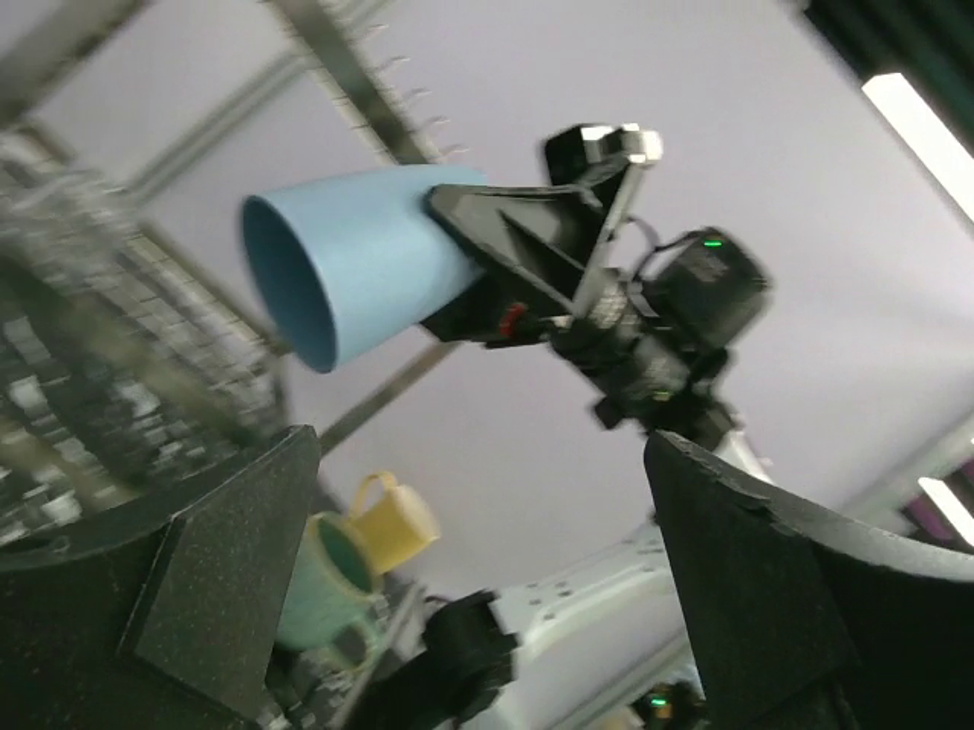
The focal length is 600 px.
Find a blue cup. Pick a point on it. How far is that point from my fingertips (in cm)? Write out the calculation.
Where the fingertips would meet: pixel (481, 447), depth ≈ 14.9 cm
Blue cup: pixel (350, 259), depth ≈ 22.3 cm
Forward = object depth − fingertip depth = 22.3 − 14.9 = 7.4 cm
Right of the fingertips ≈ -5.0 cm
Down from the fingertips ≈ -6.1 cm
Distance = √(forward² + right² + down²) = √(7.4² + (-5.0)² + (-6.1)²) = 10.8 cm
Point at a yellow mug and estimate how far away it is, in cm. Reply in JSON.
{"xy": [397, 528], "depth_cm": 69.5}
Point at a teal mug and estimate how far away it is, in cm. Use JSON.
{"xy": [337, 586], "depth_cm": 49.0}
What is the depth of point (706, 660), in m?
0.112
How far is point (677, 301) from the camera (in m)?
0.353
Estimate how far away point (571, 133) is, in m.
0.364
